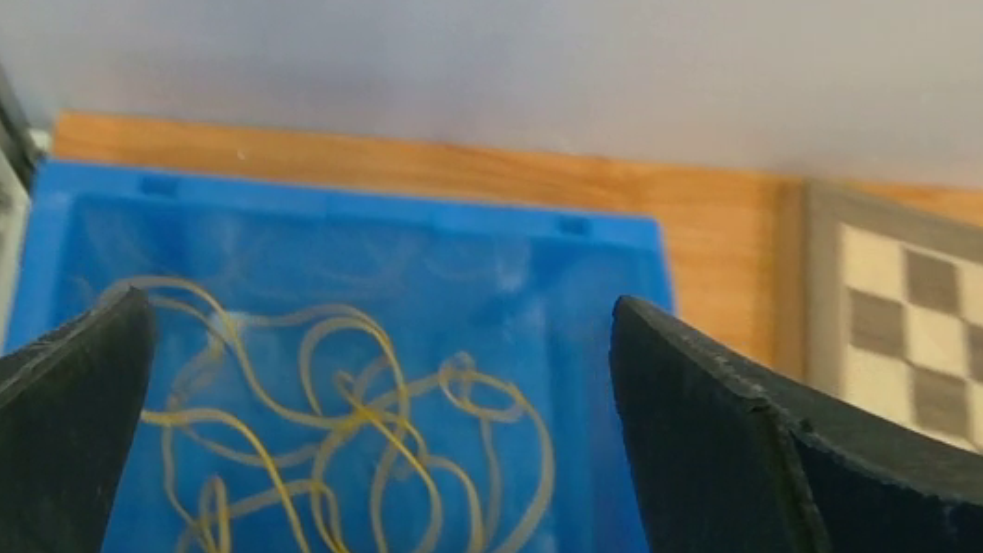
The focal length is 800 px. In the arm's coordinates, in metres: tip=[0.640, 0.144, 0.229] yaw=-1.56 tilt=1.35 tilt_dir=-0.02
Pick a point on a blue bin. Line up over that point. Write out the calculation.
Blue bin: at (494, 281)
Spot straight below the gripper: (313, 476)
Gap right in the picture ≈ 0.063 m
Gap up in the picture ≈ 0.064 m
Picture right, in the arm's axes = (cos(yaw), sin(yaw)) = (cos(-1.56), sin(-1.56)) = (0.011, -1.000)
Picture up, in the arm's axes = (-sin(yaw), cos(yaw)) = (1.000, 0.011)
Move = gap right × picture right + gap up × picture up = 0.063 × (0.011, -1.000) + 0.064 × (1.000, 0.011) = (0.065, -0.062) m
Goal = tip + move = (0.640, 0.144) + (0.065, -0.062) = (0.705, 0.082) m
Length of the move = √(0.065² + (-0.062)²) = 0.090 m
Lined up before moving (within 0.02 m)? 0.090 ≥ 0.02, so no
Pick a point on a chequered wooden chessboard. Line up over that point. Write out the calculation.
Chequered wooden chessboard: at (980, 333)
Spot straight below the gripper: (313, 476)
Gap right in the picture ≈ 0.318 m
Gap up in the picture ≈ 0.073 m
Picture right, in the arm's axes = (cos(yaw), sin(yaw)) = (cos(-1.56), sin(-1.56)) = (0.011, -1.000)
Picture up, in the arm's axes = (-sin(yaw), cos(yaw)) = (1.000, 0.011)
Move = gap right × picture right + gap up × picture up = 0.318 × (0.011, -1.000) + 0.073 × (1.000, 0.011) = (0.076, -0.317) m
Goal = tip + move = (0.640, 0.144) + (0.076, -0.317) = (0.716, -0.173) m
Length of the move = √(0.076² + (-0.317)²) = 0.326 m
Lined up before moving (within 0.02 m)? 0.326 ≥ 0.02, so no
